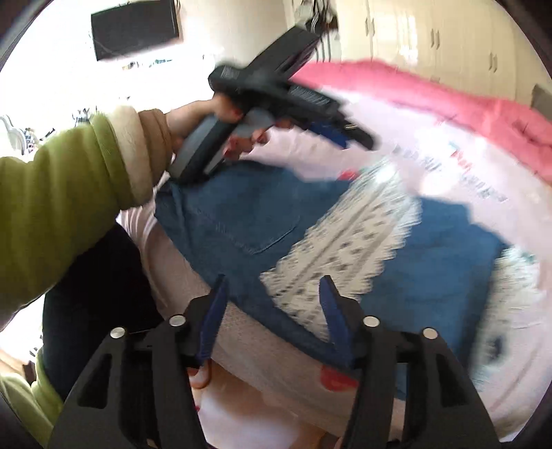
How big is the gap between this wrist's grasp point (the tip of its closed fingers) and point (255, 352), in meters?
0.09

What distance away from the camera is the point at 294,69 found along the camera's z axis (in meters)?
0.19

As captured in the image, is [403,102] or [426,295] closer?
[426,295]

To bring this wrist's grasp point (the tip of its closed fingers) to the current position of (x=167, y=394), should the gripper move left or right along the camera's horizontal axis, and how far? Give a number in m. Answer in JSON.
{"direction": "left", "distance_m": 0.031}

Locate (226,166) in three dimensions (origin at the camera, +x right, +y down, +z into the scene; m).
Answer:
(-0.062, -0.081, 0.266)

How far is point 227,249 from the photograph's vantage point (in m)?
0.21

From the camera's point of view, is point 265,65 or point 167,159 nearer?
point 265,65

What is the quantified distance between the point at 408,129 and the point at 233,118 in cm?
45.4

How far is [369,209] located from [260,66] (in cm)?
18.6

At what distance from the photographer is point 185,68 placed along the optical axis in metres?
1.20

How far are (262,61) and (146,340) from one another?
0.24 m

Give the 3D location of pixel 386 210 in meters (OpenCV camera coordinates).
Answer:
(0.120, -0.018, 0.204)

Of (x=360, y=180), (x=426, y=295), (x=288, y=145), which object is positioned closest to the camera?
(x=426, y=295)

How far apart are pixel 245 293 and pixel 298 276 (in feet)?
0.17

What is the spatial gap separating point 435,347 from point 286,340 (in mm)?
129

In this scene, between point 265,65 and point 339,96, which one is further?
point 339,96

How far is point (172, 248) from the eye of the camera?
25.5 centimetres

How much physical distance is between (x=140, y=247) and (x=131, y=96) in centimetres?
151.7

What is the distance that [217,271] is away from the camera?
0.667 feet

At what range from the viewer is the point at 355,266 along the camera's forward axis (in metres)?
0.18

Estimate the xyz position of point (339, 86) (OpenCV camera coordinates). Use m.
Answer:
(0.256, -0.554, 0.666)

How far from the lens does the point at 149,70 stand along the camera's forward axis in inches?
41.47

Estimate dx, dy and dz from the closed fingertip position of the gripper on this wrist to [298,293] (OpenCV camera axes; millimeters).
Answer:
(20, 19, 44)

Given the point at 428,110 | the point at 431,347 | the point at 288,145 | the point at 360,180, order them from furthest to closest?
the point at 428,110 → the point at 288,145 → the point at 360,180 → the point at 431,347

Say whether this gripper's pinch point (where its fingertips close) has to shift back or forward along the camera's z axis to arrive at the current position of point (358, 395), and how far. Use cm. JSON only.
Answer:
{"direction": "back", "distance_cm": 8.5}

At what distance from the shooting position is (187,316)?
0.263 ft

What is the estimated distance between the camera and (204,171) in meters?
0.23
